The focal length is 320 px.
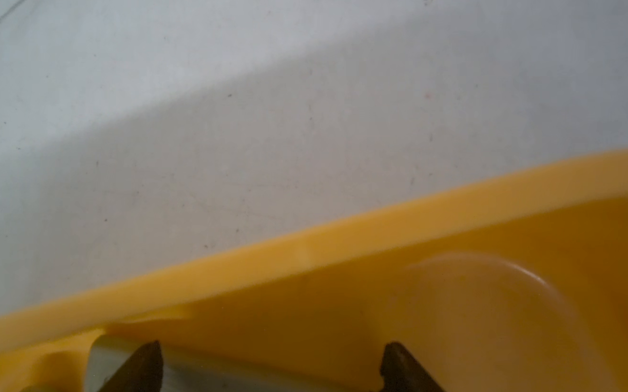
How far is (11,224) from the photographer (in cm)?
11.3

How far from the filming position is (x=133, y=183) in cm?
11.3

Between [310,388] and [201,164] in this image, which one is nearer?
[310,388]

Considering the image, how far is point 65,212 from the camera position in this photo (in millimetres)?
113

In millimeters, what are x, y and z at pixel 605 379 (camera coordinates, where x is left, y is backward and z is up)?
(-76, -99, -45)

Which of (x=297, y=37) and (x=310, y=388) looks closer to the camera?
(x=310, y=388)

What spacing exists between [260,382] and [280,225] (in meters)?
0.044

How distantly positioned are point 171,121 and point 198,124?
11mm

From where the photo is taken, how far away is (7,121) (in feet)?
0.383

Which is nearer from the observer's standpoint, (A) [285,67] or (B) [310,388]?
(B) [310,388]

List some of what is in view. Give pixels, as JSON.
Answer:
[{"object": "yellow box", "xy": [320, 244]}]

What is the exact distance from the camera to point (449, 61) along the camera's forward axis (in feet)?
0.368

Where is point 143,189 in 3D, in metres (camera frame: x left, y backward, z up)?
(0.064, -0.113, 0.002)

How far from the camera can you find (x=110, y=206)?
0.112m

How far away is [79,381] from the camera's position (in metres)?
0.103

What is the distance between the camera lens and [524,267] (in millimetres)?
100

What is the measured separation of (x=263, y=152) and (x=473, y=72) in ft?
0.243

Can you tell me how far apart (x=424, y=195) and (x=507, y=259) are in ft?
0.089
